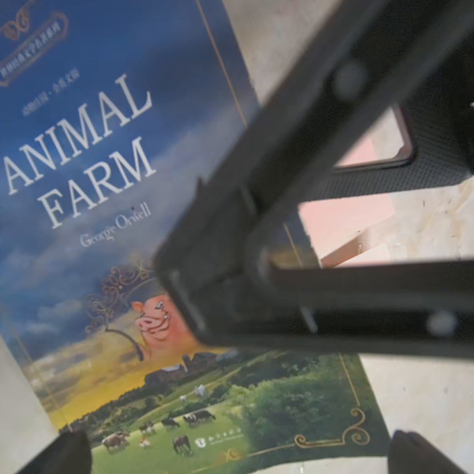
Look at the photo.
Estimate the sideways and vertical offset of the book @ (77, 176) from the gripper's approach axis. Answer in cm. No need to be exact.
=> 6 centimeters to the left, 5 centimeters up
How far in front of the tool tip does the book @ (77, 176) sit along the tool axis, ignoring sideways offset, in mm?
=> 69 millimeters
